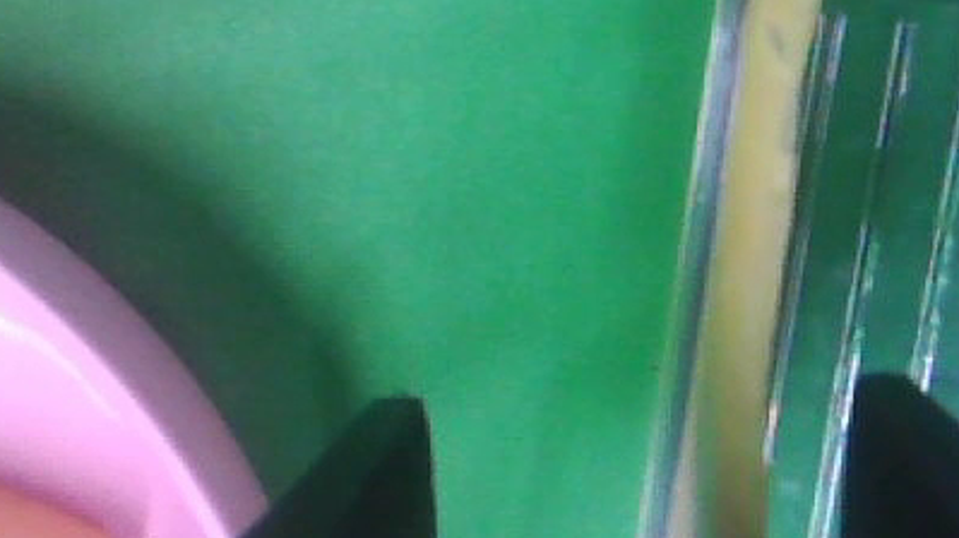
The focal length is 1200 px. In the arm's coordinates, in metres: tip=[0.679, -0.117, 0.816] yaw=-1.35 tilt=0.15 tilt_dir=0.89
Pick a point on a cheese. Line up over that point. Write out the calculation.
Cheese: pixel (734, 445)
Where the gripper would land: (652, 252)
Offset right in the picture ≈ 0.011 m
Offset up in the picture ≈ 0.008 m (measured in the arm's xy plane; from this camera angle, the point appears below the landing spot)
Picture right, in the arm's axes = (cos(yaw), sin(yaw)) = (cos(-1.35), sin(-1.35)) = (0.219, -0.976)
Picture up, in the arm's axes = (-sin(yaw), cos(yaw)) = (0.976, 0.219)
Move = offset right × picture right + offset up × picture up = 0.011 × (0.219, -0.976) + 0.008 × (0.976, 0.219) = (0.010, -0.009) m
Goal = tip + move = (0.679, -0.117) + (0.010, -0.009) = (0.689, -0.126) m
Distance to move = √(0.010² + (-0.009)²) = 0.013 m
Already lined up (within 0.02 m)? 0.013 < 0.02, so yes
